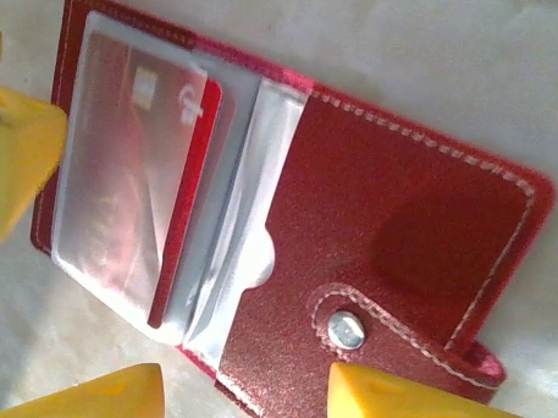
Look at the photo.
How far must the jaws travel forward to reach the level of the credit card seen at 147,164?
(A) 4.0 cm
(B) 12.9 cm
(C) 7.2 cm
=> (C)
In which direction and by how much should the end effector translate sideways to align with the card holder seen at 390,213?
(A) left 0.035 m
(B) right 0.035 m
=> (B)
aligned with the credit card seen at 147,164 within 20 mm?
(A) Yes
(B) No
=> (B)
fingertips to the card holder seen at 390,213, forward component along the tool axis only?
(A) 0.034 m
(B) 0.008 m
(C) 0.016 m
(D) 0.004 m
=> (A)
